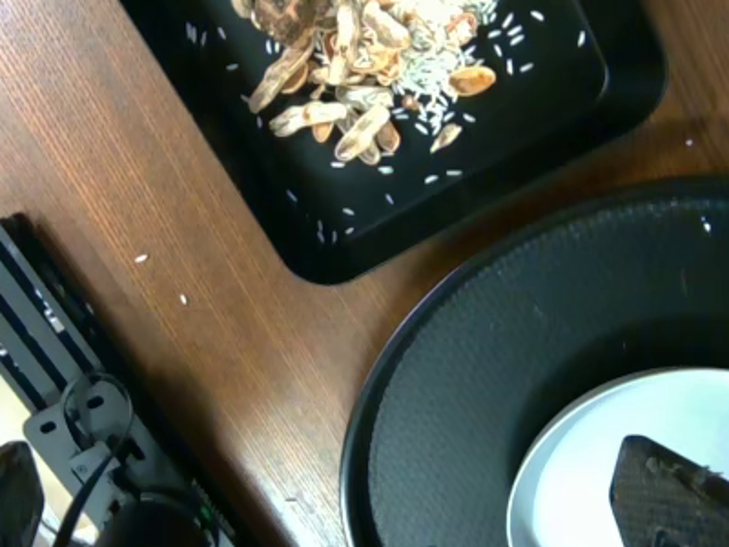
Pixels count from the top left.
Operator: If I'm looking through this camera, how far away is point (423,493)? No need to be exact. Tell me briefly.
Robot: That's 14 inches.
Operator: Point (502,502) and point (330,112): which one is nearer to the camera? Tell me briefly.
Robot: It's point (330,112).
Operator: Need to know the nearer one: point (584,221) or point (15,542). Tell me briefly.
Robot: The nearer one is point (15,542).
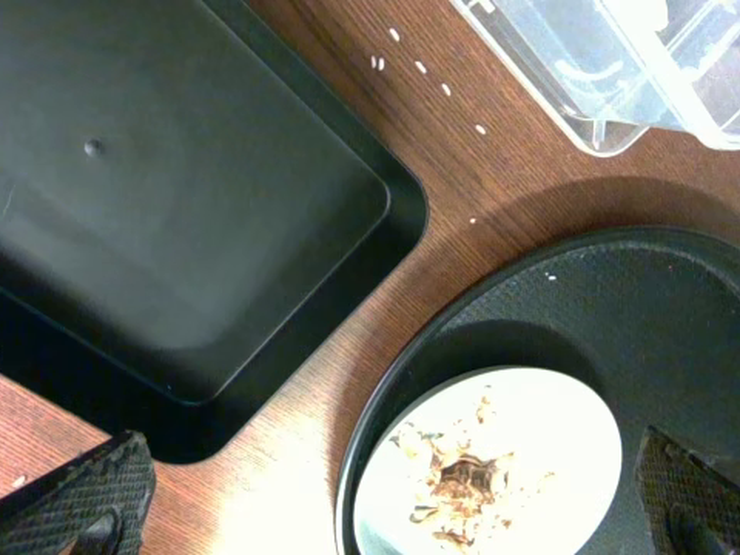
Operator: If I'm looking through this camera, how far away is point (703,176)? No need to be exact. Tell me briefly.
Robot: That's 12 inches.
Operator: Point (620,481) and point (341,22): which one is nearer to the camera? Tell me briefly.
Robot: It's point (341,22).
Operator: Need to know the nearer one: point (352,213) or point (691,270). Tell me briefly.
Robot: The nearer one is point (352,213).
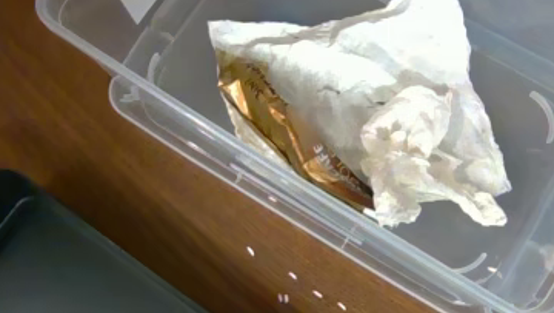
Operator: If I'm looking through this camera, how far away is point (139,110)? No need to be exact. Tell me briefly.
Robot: That's 15 inches.
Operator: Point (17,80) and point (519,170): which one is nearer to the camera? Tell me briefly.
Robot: It's point (519,170).
